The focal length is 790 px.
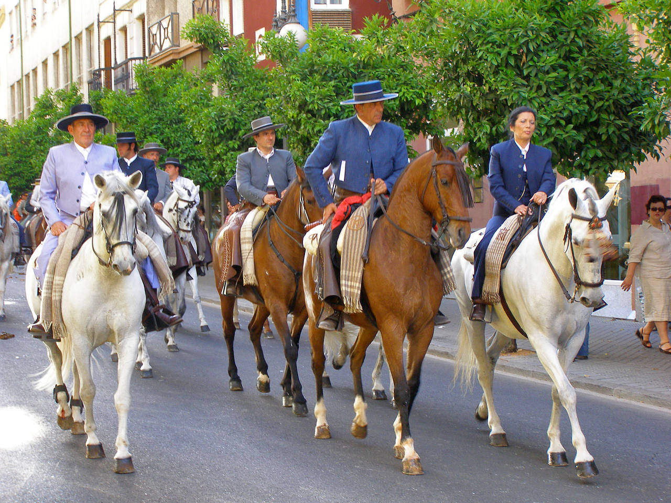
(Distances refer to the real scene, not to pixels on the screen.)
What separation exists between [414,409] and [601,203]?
320cm

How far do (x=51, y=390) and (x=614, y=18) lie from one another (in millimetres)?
12393

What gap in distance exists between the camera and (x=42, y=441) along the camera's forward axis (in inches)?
258

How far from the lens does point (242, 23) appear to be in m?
28.9

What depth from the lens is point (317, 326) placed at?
654 centimetres

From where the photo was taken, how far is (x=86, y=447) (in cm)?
626

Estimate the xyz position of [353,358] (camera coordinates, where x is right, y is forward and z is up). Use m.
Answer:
(0.16, 7.11, -0.96)

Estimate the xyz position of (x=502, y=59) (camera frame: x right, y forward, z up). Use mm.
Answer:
(2229, 10523, 2556)

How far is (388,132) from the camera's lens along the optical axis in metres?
6.87

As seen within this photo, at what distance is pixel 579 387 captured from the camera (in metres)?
9.03

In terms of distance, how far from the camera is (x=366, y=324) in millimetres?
6633

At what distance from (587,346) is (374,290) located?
554 centimetres

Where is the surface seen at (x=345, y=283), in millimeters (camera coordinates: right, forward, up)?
(75, 6156, -251)

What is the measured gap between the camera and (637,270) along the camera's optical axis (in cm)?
1195

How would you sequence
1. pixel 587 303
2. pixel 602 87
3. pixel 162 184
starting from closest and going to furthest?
pixel 587 303 → pixel 602 87 → pixel 162 184

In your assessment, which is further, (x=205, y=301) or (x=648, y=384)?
(x=205, y=301)

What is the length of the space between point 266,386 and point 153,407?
1270mm

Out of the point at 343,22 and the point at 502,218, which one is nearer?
the point at 502,218

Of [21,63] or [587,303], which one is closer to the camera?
[587,303]

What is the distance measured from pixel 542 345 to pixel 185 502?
2.83 m

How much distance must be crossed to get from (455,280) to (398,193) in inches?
49.2

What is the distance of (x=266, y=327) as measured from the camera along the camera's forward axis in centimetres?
1288

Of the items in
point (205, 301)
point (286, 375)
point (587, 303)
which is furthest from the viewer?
point (205, 301)
